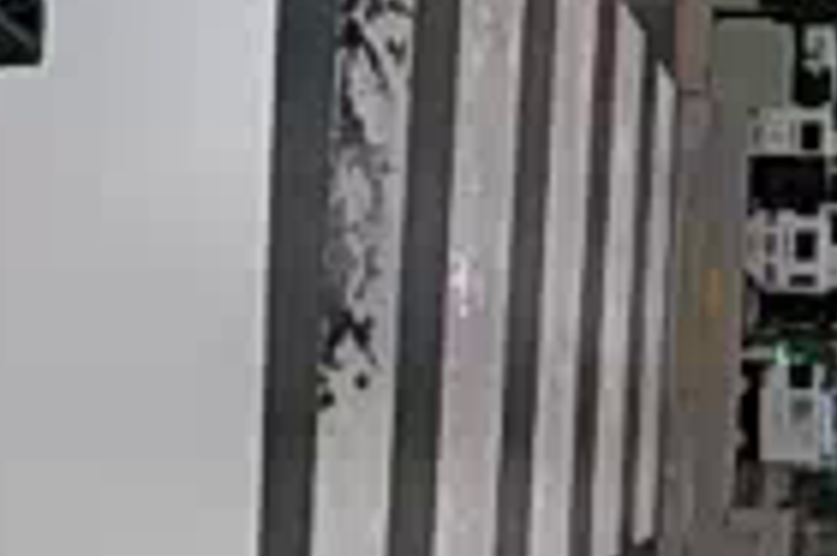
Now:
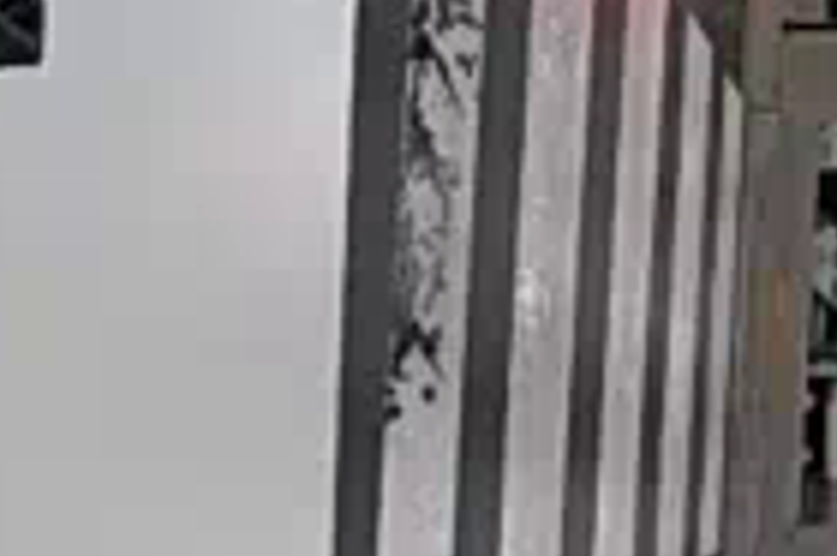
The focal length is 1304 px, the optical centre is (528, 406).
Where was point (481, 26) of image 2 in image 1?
[410, 13]
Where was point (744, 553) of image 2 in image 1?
[679, 536]
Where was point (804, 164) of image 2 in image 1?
[735, 150]
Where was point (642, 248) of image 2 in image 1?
[575, 234]
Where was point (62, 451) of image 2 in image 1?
out of view
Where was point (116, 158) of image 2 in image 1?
[38, 159]
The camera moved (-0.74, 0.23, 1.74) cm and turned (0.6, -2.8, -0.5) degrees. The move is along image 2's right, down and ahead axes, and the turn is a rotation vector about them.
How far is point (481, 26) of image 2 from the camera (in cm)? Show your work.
In image 1: (410, 13)
Lens distortion: small
Without the rotation = (410, 13) rotated by (-0.6, 2.8, 0.5) degrees = (478, 28)
Parallax in x = 478 - 481 = -3 px, too small to triangulate
Depth: about 289.2 cm
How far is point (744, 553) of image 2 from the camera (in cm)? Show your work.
In image 1: (679, 536)
Lens distortion: small
Without the rotation = (679, 536) rotated by (-0.6, 2.8, 0.5) degrees = (743, 552)
Parallax in x = 743 - 744 = -1 px, too small to triangulate
Depth: about 670.2 cm
